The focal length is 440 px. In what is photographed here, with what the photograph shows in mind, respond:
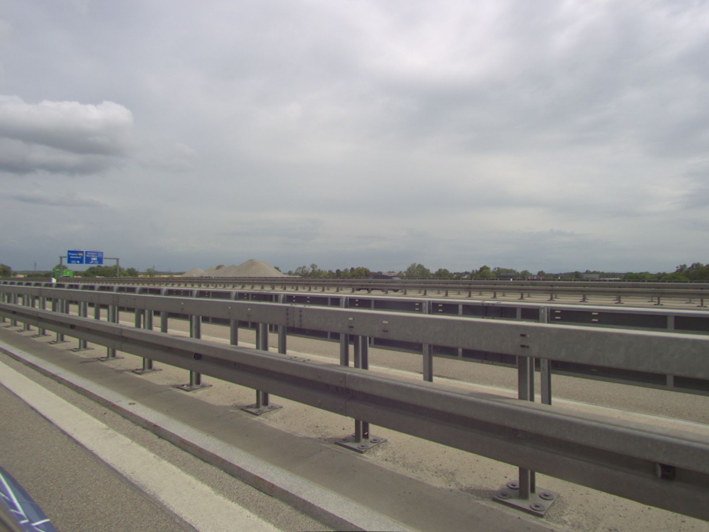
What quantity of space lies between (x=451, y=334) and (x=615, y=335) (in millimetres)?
8781

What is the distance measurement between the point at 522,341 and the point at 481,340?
87 cm

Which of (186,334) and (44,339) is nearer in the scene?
(44,339)

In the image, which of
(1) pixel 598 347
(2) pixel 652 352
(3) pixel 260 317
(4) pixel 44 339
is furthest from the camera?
(3) pixel 260 317

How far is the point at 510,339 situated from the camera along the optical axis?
9.95m

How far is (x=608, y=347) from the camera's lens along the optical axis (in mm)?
8816

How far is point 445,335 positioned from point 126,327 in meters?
8.58

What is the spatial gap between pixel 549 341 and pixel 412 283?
15069 millimetres

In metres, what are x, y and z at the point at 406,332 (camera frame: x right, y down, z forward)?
(1.29, 1.64, 11.13)

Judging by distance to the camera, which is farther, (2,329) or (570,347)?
(2,329)

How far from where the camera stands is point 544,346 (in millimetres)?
9039

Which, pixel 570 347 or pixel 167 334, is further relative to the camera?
pixel 167 334

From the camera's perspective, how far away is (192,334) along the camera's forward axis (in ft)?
37.8

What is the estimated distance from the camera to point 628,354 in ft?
26.0

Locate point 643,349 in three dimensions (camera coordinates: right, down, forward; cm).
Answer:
(555, 157, 848)

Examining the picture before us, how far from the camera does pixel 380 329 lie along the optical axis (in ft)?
39.4

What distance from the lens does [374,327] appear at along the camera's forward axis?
12194mm

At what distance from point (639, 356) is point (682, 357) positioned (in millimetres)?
650

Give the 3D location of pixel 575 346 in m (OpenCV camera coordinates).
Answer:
(4.42, 1.57, 8.84)

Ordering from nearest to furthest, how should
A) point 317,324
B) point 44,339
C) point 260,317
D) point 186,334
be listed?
point 44,339 < point 186,334 < point 317,324 < point 260,317

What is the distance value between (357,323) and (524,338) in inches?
198

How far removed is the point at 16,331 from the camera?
11.1 m

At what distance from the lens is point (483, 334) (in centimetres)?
1072
